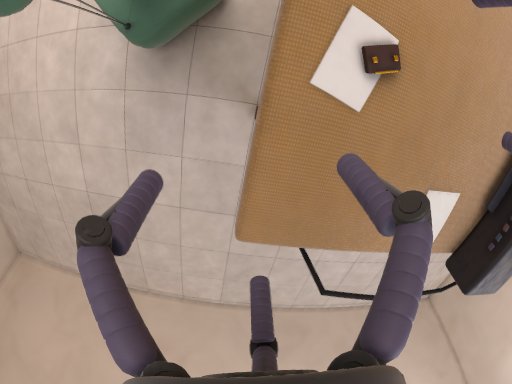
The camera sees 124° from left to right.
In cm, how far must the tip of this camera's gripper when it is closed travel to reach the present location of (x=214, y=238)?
137.0

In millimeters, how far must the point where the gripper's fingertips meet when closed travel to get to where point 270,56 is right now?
222

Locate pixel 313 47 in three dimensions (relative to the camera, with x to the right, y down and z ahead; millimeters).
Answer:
(68, -172, 239)

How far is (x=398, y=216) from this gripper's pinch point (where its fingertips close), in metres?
0.08

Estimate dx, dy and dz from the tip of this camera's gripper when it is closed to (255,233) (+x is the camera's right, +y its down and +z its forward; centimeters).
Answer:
(0.1, 5.6, 26.2)

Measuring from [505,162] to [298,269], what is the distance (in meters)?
1.49

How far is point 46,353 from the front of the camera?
0.98 metres

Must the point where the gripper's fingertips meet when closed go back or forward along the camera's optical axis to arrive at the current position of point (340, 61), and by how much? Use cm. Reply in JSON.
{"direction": "forward", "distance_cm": 11.6}

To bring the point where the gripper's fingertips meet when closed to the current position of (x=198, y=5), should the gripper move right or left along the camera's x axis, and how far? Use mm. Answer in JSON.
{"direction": "left", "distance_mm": 204}

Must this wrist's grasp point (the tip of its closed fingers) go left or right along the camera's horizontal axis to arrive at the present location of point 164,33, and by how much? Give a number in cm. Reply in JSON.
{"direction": "left", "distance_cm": 33.9}

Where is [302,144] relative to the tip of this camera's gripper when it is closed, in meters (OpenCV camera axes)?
(0.064, -0.078, 0.179)

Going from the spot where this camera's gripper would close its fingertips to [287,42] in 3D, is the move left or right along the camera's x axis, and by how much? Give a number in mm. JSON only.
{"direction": "right", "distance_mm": 38}

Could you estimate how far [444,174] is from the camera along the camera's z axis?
340mm

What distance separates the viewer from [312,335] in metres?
1.74

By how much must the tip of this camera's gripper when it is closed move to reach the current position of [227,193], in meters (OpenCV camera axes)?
(-0.152, -0.006, 1.138)

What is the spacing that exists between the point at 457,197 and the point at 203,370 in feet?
5.89

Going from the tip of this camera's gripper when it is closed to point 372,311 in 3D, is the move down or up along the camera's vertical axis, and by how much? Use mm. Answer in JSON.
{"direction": "down", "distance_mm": 18}

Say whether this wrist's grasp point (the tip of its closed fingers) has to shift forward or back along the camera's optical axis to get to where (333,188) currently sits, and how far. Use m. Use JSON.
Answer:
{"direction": "forward", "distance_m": 0.219}

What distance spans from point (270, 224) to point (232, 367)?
63.87 inches

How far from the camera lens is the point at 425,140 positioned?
305mm
